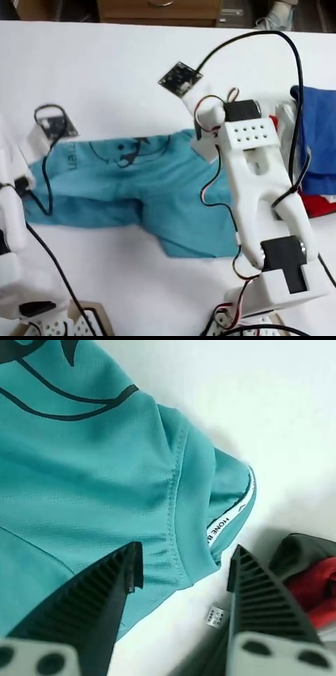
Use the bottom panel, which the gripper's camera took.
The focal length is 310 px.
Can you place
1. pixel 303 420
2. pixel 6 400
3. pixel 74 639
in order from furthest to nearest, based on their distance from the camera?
pixel 303 420, pixel 6 400, pixel 74 639

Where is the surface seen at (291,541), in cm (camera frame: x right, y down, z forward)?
(7.4, 2.0, 19.1)

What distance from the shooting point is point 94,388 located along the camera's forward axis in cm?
16.8

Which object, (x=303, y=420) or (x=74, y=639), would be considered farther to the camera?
(x=303, y=420)

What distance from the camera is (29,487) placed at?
0.174 meters

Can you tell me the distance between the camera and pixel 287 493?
20.5 cm

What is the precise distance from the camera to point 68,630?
85mm

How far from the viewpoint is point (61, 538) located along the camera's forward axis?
17.7 cm

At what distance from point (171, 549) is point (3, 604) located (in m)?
0.104

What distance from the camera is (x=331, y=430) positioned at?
0.660 feet

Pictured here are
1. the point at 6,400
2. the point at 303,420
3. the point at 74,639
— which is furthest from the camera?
the point at 303,420

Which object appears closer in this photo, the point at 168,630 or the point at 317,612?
the point at 317,612

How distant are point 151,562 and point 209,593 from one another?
4.8 centimetres

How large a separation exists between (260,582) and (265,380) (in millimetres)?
132

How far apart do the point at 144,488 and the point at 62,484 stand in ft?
0.150

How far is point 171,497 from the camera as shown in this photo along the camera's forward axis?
0.181 meters

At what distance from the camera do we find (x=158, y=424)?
17.1 centimetres

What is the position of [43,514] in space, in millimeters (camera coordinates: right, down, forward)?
(-70, 3, 175)

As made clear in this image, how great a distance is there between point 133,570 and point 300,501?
13.3 centimetres

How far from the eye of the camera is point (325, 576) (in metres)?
0.174

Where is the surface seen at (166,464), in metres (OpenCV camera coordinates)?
(-0.001, -0.025, 0.177)

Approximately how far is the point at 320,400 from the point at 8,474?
0.188m

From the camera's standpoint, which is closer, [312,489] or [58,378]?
[58,378]
